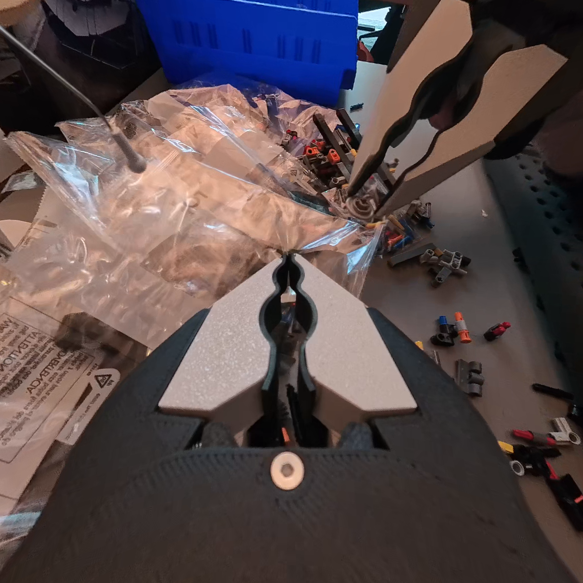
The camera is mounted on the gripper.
[request] how much farther is the blue plastic bin @ (257, 31) compared to the perforated dark mat @ (557, 242)
[reply] 8.3 centimeters.
[request] how much farther is the spot at pixel (450, 207) compared to the spot at pixel (84, 342)
[reply] 12.2 centimeters.
[request] how much farther is the spot at pixel (160, 185) compared to the spot at pixel (569, 71)
[reply] 11.2 centimeters.
[request] how much farther is the spot at pixel (232, 108) compared to the spot at pixel (256, 469)
[reply] 22.7 centimeters.
[request] How far is the spot at pixel (44, 349) from where the picture was taken?
[reply] 17.9 centimeters.
